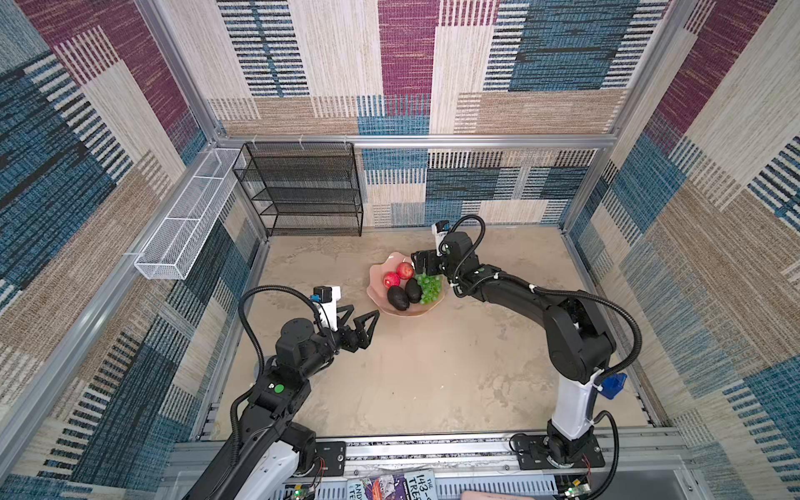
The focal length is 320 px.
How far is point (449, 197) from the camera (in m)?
1.172
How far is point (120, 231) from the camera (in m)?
0.641
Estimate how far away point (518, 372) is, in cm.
88.5
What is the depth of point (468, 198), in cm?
118.0
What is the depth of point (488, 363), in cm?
89.8
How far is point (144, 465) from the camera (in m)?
0.688
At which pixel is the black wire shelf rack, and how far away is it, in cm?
(293, 189), 112.4 cm
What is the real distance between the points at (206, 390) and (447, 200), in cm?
98.0
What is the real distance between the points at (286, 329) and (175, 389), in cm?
46.6
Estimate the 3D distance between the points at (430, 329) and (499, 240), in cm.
46.9
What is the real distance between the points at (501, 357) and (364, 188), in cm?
71.8
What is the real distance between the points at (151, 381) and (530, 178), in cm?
122.9
